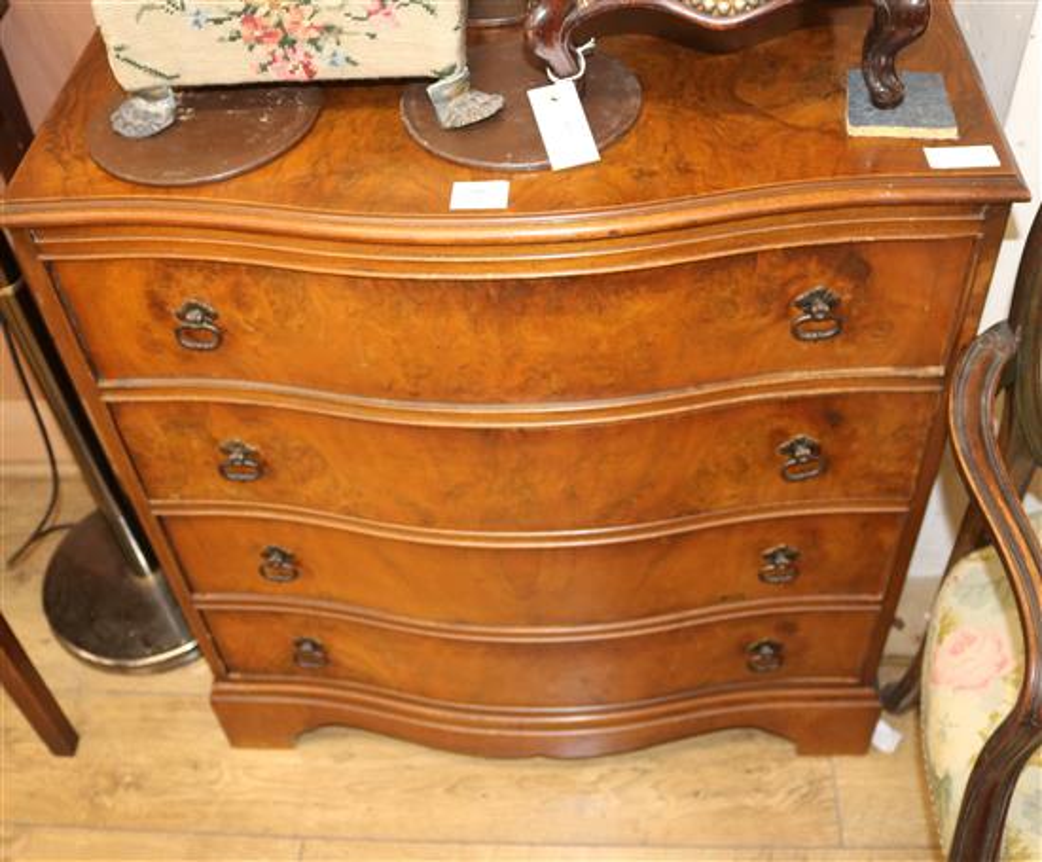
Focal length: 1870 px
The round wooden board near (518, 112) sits 1.528 meters from the camera.
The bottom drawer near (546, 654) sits 1.834 meters from the camera.
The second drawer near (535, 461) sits 1.634 meters from the camera.
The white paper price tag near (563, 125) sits 1.504 meters from the camera.
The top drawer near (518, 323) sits 1.529 meters from the camera.
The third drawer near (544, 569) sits 1.738 meters from the camera.
